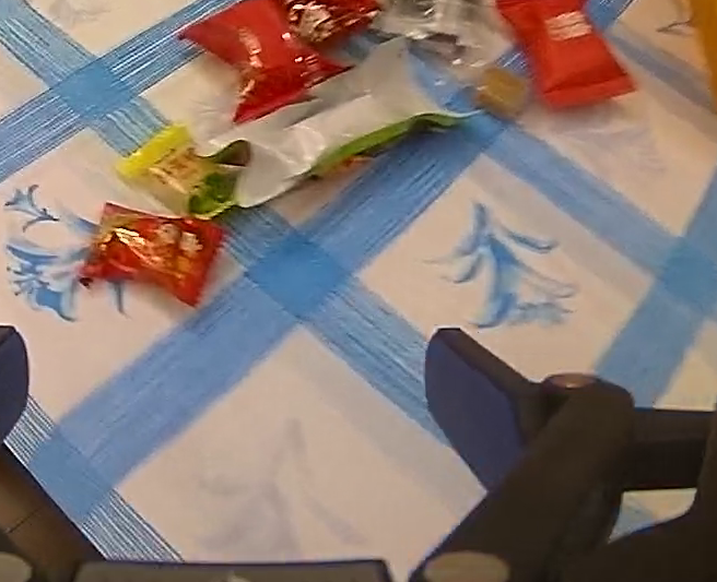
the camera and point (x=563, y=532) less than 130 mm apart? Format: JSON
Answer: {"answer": true}
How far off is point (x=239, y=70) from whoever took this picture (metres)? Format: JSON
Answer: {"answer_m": 0.312}
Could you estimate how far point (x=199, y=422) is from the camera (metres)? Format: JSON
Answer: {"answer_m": 0.258}
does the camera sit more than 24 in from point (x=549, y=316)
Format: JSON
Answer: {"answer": false}
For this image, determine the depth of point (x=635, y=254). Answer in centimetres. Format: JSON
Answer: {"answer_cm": 32.2}
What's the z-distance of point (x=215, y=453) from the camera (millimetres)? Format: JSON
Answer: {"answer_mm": 254}
